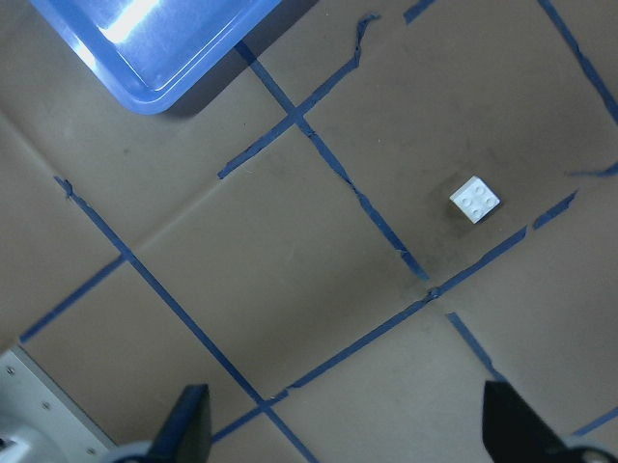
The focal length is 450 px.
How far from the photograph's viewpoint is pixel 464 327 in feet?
1.598

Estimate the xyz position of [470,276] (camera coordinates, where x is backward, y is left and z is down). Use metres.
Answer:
(-0.472, -0.168, 0.047)

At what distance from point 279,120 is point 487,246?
0.248 m

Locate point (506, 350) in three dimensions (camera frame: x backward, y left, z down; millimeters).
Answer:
(-490, -213, 130)

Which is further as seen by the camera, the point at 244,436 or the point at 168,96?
the point at 244,436

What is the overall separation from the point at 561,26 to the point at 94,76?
1.481 feet

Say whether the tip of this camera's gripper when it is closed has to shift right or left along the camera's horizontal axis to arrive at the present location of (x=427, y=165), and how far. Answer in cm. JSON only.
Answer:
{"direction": "right", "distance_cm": 10.4}

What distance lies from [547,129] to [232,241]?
1.097ft

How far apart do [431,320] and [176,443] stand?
414 mm

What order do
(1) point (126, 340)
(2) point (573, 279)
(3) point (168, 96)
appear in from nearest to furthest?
(3) point (168, 96) < (2) point (573, 279) < (1) point (126, 340)

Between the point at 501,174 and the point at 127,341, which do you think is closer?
the point at 501,174

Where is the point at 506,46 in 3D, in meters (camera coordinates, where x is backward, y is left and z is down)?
(-0.416, -0.181, -0.172)

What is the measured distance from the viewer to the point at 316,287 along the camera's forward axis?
48.9cm

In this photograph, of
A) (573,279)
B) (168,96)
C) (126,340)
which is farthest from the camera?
(126,340)

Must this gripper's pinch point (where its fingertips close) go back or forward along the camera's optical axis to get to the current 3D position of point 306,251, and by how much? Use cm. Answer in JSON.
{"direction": "forward", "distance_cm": 32.0}

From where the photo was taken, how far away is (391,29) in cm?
42.0

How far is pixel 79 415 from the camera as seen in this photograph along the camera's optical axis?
0.553m

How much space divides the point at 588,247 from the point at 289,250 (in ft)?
1.007

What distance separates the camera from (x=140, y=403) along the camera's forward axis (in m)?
0.544

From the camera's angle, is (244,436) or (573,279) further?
(244,436)

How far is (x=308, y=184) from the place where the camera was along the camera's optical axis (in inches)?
18.19

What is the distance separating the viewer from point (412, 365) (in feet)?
1.648

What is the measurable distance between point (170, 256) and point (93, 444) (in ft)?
0.891

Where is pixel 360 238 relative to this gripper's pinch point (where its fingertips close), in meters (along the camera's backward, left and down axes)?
(-0.312, -0.040, -0.050)

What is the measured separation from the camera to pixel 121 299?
51.2 centimetres

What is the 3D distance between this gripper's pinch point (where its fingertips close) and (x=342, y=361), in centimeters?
36.0

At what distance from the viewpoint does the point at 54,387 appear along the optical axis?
546 millimetres
